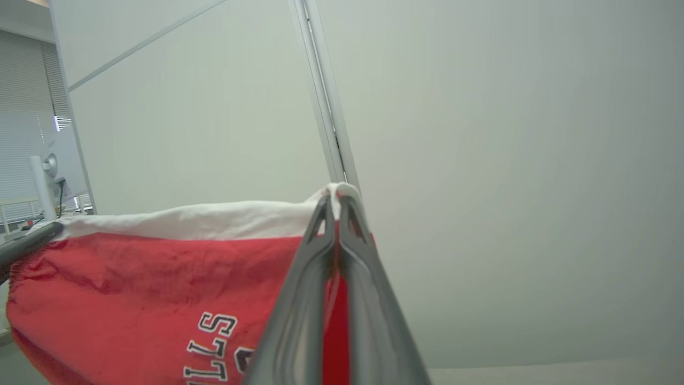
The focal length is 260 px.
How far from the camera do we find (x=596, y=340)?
0.55 metres

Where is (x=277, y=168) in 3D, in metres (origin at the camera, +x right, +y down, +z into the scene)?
(-0.183, -0.060, 0.759)

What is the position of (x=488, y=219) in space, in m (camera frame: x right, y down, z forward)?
(0.344, 0.070, 0.603)

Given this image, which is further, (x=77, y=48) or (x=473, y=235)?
(x=77, y=48)

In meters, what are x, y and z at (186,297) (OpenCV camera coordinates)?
(-0.088, 0.061, 0.147)

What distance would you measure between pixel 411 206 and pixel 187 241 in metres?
0.57

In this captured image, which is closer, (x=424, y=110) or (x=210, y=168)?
(x=424, y=110)

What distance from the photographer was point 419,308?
0.67 m

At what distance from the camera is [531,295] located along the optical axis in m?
0.59

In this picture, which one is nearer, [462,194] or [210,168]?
[462,194]

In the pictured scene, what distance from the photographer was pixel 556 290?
56.9 centimetres

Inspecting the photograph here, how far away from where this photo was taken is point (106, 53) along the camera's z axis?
3.135ft

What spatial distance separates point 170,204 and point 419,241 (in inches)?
32.54

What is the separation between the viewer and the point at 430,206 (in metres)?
0.64

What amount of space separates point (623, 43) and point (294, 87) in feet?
2.40

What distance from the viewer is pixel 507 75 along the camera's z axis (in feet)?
1.84

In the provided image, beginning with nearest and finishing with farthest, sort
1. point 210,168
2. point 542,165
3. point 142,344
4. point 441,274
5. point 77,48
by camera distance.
point 142,344
point 542,165
point 441,274
point 210,168
point 77,48

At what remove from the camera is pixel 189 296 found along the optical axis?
146 mm

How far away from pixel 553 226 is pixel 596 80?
0.31m

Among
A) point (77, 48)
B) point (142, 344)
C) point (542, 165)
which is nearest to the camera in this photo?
point (142, 344)

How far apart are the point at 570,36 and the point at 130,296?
0.80 m

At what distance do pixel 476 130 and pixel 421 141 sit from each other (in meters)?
0.12

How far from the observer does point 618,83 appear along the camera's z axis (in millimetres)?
495
